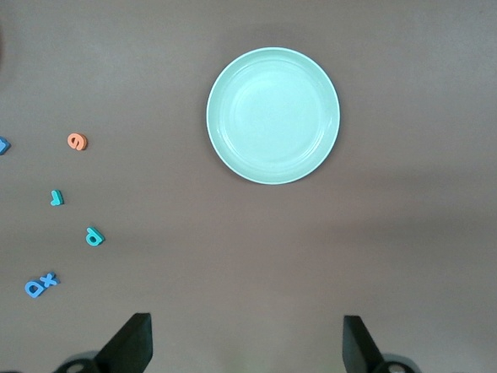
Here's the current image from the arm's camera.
Distance from the end of the fingers to the blue plate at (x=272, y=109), please. (in mm) Reply in plain English.
Measured from the fingertips, the blue plate is 394 millimetres away.

